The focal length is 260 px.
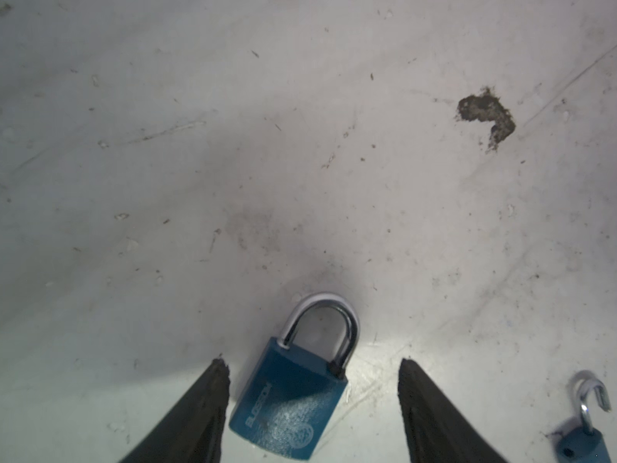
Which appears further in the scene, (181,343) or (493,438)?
(493,438)

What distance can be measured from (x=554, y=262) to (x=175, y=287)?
0.606ft

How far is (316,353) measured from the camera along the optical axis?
118 millimetres

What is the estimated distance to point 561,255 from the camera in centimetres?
13.2

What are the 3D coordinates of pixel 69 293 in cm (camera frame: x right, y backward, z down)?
(-9.3, -10.5, 2.2)

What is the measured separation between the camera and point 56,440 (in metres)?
0.11

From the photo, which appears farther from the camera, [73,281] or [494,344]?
[494,344]

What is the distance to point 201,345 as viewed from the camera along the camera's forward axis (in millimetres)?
112

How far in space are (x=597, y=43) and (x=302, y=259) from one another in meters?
0.18

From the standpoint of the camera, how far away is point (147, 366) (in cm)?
11.0

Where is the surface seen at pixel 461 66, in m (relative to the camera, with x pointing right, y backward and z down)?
(0.071, -0.118, -0.072)

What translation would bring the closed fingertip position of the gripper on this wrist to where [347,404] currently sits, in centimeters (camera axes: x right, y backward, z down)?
(1.6, -2.8, 2.6)

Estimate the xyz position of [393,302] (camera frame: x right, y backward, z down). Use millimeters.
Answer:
(40, -122, 31)

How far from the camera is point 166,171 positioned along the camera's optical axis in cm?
10.6

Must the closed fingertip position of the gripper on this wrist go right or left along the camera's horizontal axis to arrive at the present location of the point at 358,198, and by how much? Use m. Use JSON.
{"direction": "right", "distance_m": 0.020}

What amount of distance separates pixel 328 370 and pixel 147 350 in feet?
0.25

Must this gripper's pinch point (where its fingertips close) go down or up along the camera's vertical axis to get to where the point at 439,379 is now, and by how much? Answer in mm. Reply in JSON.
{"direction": "down", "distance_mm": 19}

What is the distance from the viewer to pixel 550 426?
13.8 centimetres

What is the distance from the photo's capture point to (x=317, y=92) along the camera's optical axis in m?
0.11

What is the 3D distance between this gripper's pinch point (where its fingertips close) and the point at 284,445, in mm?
34

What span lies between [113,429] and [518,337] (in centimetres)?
19.1

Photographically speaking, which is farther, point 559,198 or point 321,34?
point 559,198

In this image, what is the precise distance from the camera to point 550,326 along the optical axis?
134 mm

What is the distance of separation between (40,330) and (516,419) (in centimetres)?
22.3

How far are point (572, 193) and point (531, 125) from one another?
0.135 ft
